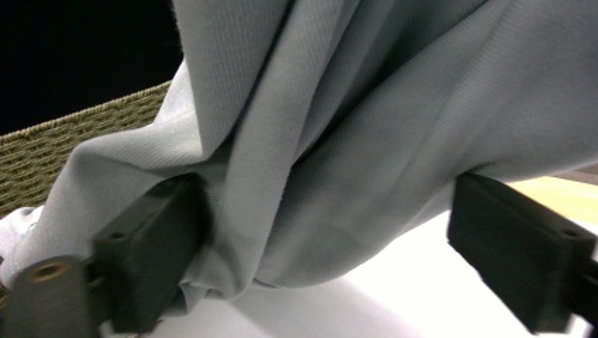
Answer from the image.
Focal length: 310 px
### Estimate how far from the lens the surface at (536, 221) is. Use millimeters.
Maybe 66 mm.

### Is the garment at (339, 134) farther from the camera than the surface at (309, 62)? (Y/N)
Y

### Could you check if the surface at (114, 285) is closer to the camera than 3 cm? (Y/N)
N

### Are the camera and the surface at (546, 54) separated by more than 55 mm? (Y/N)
Y

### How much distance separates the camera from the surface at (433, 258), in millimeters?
I'd estimate 248 mm.

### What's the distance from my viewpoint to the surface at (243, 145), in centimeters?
7.6 cm or so.

